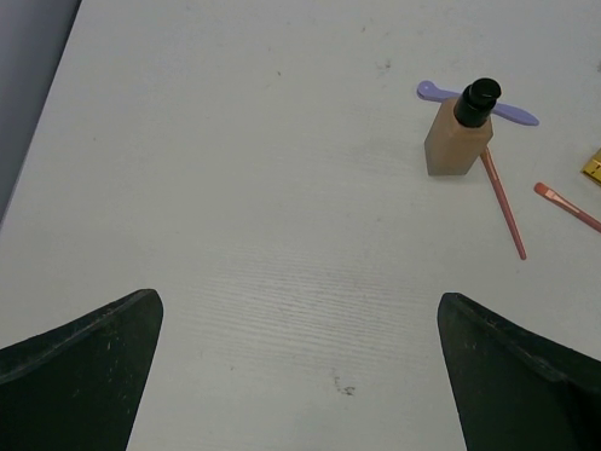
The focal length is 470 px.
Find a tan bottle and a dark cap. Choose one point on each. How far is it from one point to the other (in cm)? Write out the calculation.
Tan bottle: pixel (460, 136), depth ≈ 31.8 cm
Dark cap: pixel (475, 103), depth ≈ 29.3 cm
Difference across the image ≈ 1.5 cm
Depth difference = 31.8 - 29.3 = 2.5 cm
Total distance = √(difference across the image² + depth difference²) = √(1.5² + 2.5²) = 2.9 cm
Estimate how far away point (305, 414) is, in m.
0.326
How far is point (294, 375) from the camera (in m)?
0.333
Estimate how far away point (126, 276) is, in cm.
35.3
